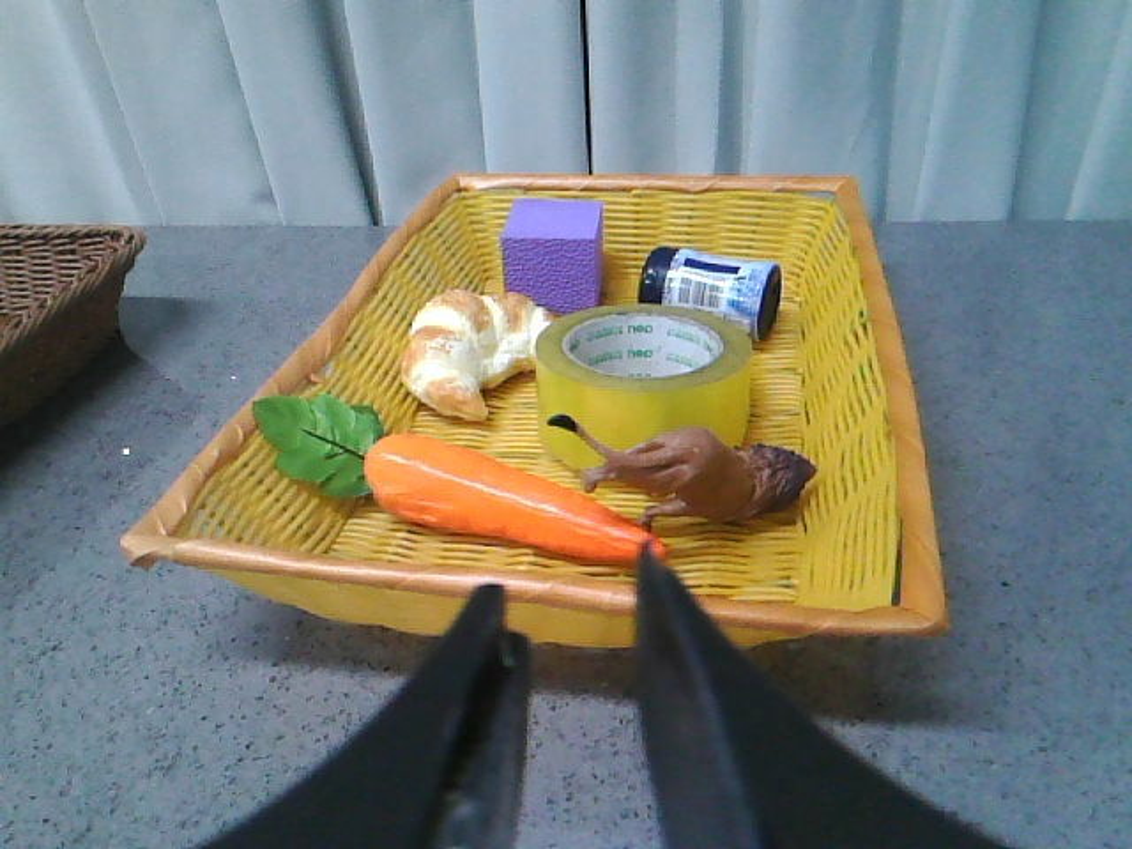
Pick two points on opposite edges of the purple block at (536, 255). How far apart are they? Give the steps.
Actual span ≈ 6.0 cm
Endpoints: (502, 255), (600, 257)
Span in the image = sqrt((600 - 502)^2 + (257 - 255)^2) = 98 px
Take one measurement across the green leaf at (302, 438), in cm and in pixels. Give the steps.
Actual span ≈ 4.8 cm
Endpoints: (260, 428), (365, 453)
Span in the image = sqrt((365 - 260)^2 + (453 - 428)^2) = 108 px
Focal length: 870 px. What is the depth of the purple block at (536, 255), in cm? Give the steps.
Distance from the camera = focal length * actual span / span in the image = 870 * 6.0 / 98 = 53.3 cm
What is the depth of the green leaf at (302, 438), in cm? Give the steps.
Distance from the camera = focal length * actual span / span in the image = 870 * 4.8 / 108 = 38.7 cm
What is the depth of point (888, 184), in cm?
70.2
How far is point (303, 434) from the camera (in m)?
0.41
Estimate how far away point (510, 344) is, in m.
0.50
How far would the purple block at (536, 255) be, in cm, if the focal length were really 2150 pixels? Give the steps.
Distance from the camera = focal length * actual span / span in the image = 2150 * 6.0 / 98 = 131.6 cm
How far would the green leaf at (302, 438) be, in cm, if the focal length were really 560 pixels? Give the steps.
Distance from the camera = focal length * actual span / span in the image = 560 * 4.8 / 108 = 24.9 cm
